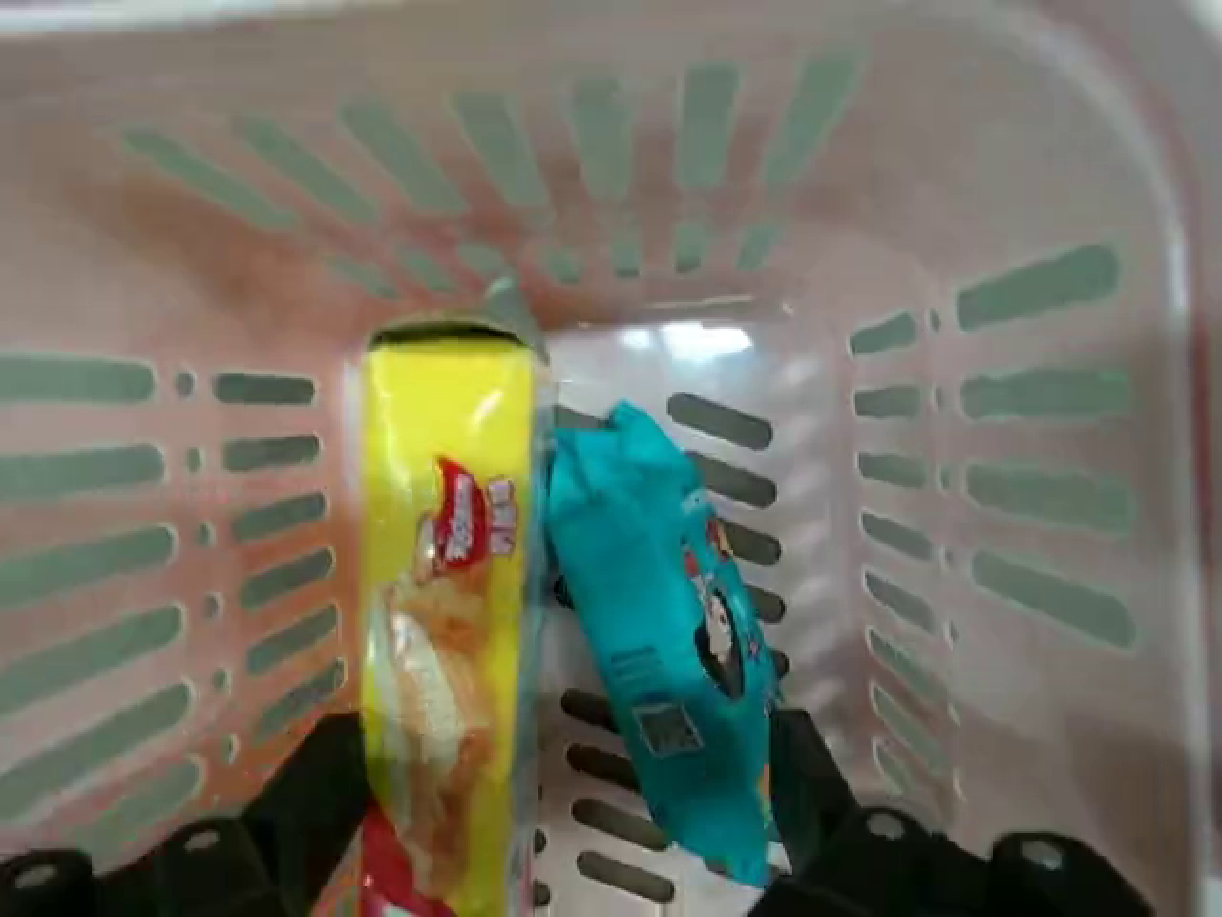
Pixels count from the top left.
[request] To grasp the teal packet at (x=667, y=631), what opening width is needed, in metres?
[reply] It's about 0.048 m across.
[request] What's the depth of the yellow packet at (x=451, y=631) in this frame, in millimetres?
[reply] 140 mm from the camera.
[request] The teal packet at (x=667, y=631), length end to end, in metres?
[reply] It's 0.124 m long.
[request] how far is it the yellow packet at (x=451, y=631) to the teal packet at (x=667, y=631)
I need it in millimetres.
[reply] About 64 mm, straight-line.
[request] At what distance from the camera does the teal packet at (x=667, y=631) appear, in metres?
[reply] Roughly 0.186 m.
